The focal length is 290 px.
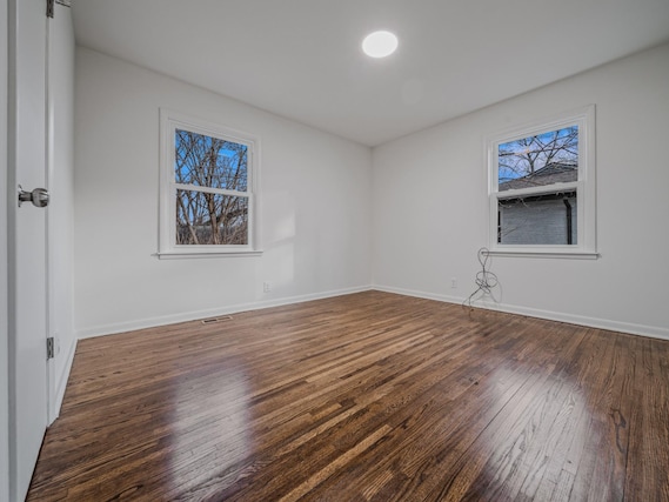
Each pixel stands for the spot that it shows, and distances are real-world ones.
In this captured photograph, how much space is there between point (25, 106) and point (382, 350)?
7.53 ft

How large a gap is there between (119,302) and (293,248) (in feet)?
6.64

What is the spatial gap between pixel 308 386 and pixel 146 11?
3.00 m

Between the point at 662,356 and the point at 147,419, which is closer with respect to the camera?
the point at 147,419

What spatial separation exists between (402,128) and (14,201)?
4358 millimetres

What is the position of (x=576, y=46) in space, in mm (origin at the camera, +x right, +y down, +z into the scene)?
(2182, -1837, 2480)

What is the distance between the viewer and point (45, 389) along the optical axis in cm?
134

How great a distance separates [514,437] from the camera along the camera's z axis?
1242 millimetres

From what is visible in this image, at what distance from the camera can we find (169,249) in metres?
3.13

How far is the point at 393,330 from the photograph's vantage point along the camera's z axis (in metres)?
2.75

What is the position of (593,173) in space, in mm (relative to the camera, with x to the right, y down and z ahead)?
(2642, -790, 2805)

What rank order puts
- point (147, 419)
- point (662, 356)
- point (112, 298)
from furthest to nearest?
point (112, 298) > point (662, 356) > point (147, 419)

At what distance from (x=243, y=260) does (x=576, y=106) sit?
4.09m

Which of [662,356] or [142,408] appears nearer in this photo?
[142,408]

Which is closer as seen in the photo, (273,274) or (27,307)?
(27,307)

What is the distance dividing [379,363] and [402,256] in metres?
2.91

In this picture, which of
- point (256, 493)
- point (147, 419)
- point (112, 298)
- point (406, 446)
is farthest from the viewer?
point (112, 298)

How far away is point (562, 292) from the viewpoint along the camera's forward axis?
301 centimetres

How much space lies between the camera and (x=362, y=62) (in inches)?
111

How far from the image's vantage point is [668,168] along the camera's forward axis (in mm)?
2409

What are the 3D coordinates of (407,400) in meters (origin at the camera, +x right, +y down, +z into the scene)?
(0.40, 0.81, 1.55)

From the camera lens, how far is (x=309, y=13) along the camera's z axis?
7.37ft

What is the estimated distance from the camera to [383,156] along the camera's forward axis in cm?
501
